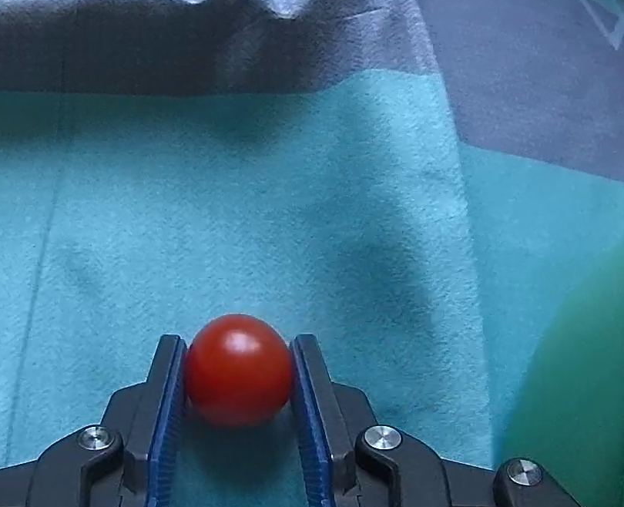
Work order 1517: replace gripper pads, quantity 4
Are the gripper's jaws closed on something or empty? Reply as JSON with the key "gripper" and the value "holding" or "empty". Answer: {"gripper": "holding"}
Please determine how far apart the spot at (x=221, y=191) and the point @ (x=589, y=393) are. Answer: 11.5 cm or so.
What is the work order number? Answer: 1517
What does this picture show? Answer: A dark two-fingered gripper has a small, shiny red ball-shaped item between its jaws, above a teal and grey cloth, with a blurry green shape at the right.
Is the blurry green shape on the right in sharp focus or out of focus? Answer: Out of focus
